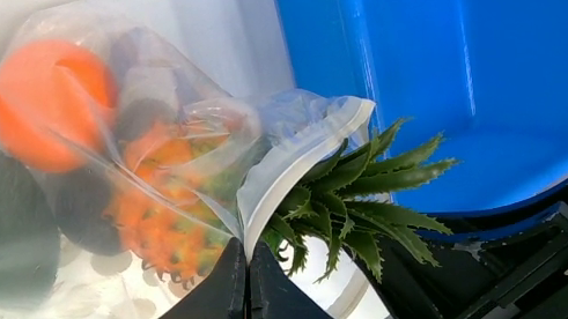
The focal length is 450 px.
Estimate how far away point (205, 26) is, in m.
0.374
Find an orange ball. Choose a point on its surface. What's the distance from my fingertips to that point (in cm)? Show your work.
Where the fingertips would meet: pixel (251, 250), depth ~ 14.9 cm
Orange ball: pixel (53, 89), depth ~ 31.1 cm
Forward = object depth - fingertip depth = 31.1 - 14.9 = 16.2 cm
Right of the fingertips ~ -13.9 cm
Down from the fingertips ~ -9.0 cm
Distance = sqrt(forward**2 + right**2 + down**2) = sqrt(16.2**2 + (-13.9)**2 + (-9.0)**2) = 23.2 cm
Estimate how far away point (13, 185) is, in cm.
31.3
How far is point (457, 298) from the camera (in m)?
0.226
